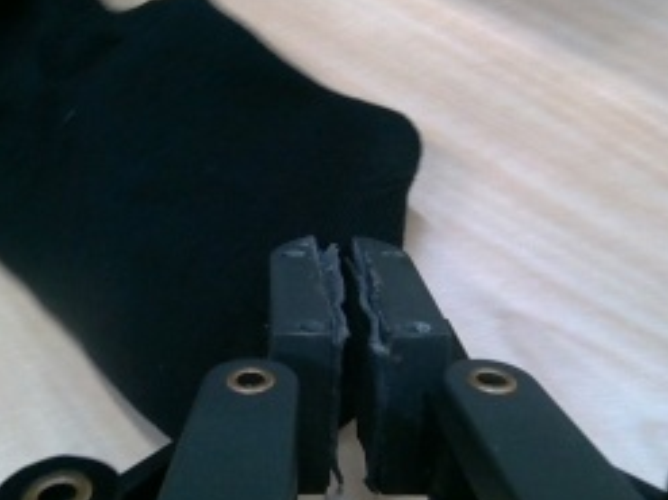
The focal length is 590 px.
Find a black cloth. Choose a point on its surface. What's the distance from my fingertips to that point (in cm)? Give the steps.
Where the fingertips would meet: pixel (334, 301), depth ≈ 11.2 cm
Black cloth: pixel (128, 147), depth ≈ 14.0 cm
Forward = object depth − fingertip depth = 14.0 − 11.2 = 2.8 cm
Right of the fingertips ≈ -4.7 cm
Down from the fingertips ≈ -3.5 cm
Total distance = √(forward² + right² + down²) = √(2.8² + (-4.7)² + (-3.5)²) = 6.5 cm
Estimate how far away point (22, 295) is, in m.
0.138
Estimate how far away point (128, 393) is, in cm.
11.0
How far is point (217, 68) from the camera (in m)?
0.150
